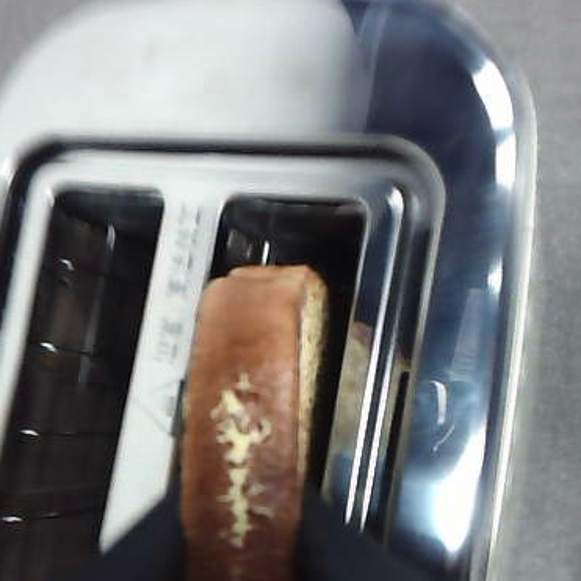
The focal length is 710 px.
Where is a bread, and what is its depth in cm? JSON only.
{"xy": [262, 317], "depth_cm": 10.8}
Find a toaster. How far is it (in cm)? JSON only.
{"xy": [185, 133], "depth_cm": 18.6}
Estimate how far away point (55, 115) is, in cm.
20.6
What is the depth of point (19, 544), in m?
0.210
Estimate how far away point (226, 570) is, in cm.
10.0
